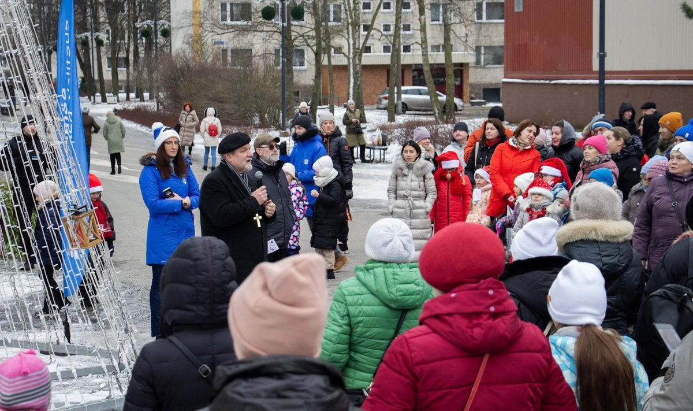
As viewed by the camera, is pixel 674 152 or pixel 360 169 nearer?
pixel 674 152

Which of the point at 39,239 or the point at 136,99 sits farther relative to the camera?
the point at 136,99

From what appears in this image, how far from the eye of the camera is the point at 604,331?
3.40m

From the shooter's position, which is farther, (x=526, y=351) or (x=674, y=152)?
(x=674, y=152)

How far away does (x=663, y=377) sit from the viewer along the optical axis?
10.8ft

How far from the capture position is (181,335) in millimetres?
2953

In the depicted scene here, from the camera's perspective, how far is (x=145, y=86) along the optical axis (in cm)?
3947

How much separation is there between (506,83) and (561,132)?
2184 centimetres

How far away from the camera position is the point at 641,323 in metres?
4.44

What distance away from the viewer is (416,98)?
4569cm

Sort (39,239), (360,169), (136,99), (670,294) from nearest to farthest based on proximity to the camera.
(670,294) < (39,239) < (360,169) < (136,99)

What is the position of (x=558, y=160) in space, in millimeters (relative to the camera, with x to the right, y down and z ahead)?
(2051, -430, 8008)

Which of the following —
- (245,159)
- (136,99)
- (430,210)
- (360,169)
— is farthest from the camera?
(136,99)

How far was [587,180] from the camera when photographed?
7.77 meters

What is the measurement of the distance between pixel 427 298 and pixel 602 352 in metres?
0.83

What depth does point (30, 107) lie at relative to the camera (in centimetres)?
579

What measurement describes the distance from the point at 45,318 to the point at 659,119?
8.03 m

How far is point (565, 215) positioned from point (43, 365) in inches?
207

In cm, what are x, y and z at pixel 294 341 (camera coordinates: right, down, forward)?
(-12, 32, 198)

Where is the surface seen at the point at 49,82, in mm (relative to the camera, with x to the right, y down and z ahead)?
(-2142, -883, 5973)

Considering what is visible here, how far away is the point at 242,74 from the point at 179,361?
2696 cm

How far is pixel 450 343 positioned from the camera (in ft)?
9.05

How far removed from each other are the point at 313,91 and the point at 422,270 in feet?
107
